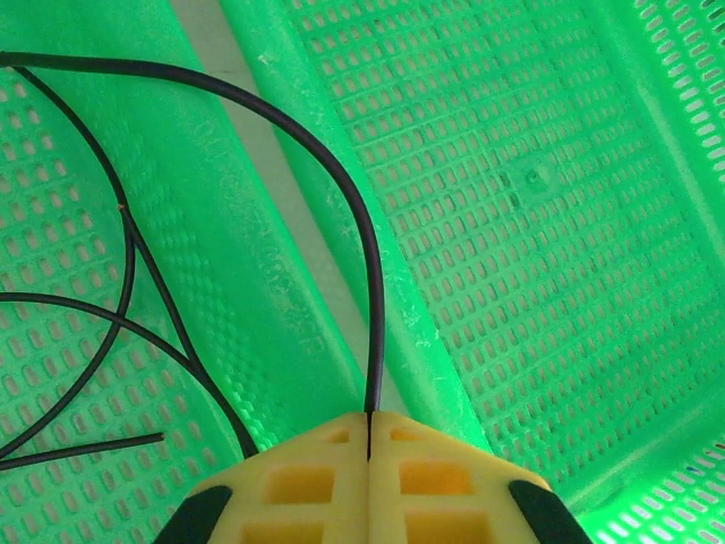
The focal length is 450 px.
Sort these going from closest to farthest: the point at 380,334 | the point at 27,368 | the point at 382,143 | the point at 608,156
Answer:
1. the point at 380,334
2. the point at 27,368
3. the point at 382,143
4. the point at 608,156

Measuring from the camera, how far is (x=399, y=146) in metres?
0.211

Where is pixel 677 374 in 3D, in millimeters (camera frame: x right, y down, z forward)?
(168, 55, 235)

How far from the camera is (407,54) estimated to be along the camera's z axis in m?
0.218

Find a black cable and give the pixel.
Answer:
(352,206)

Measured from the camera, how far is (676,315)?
240mm

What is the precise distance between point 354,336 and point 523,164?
0.168 m

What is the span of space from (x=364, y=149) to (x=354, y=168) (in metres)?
0.103

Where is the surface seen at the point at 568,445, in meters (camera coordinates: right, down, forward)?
(0.099, 0.084, 0.214)

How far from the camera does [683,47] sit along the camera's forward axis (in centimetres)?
23.6

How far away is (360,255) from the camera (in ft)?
0.332

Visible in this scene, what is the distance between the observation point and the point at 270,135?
10.1 centimetres

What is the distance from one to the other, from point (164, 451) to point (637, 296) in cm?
23.8

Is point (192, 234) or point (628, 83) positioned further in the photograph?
point (628, 83)

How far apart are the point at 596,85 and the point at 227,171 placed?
9.17 inches

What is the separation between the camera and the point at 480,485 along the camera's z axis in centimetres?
6.4

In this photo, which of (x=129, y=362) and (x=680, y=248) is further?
(x=680, y=248)

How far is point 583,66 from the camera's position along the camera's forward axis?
0.803 feet
